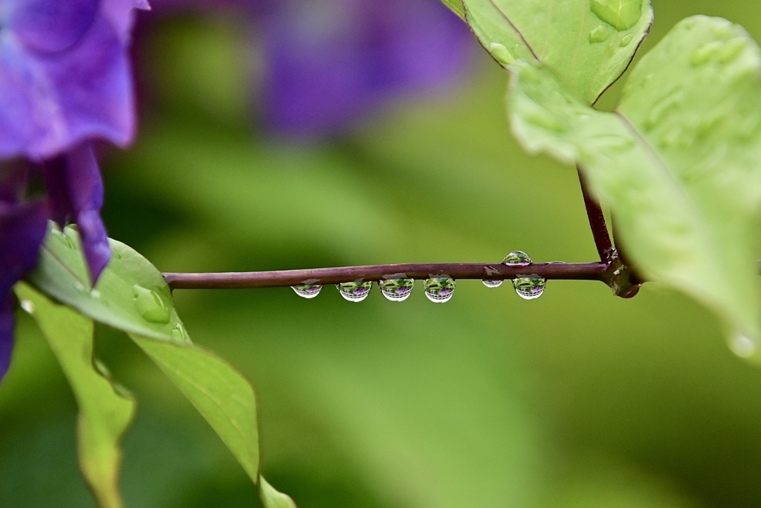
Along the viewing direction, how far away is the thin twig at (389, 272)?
11.7 cm.
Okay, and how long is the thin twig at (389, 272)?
4.3 cm.
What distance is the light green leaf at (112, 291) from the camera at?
11.4 cm.
